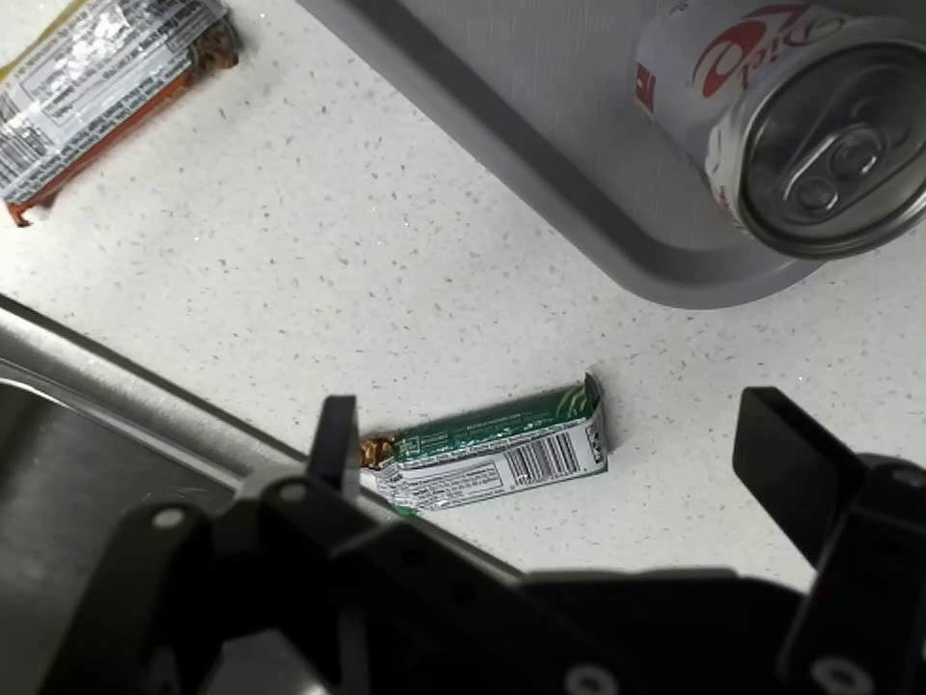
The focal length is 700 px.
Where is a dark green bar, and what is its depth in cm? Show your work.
Pixel: (496, 449)
Edges: (473, 409), (498, 496)
Apparent size = sqrt((498 - 473)^2 + (496 - 409)^2) = 91 px
Physical size ≈ 4.5 cm
Depth = focal length * physical size / apparent size = 700 * 4.5 / 91 = 34.6 cm
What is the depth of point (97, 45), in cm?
23.5
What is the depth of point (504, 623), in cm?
7.7
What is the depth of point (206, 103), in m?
0.269
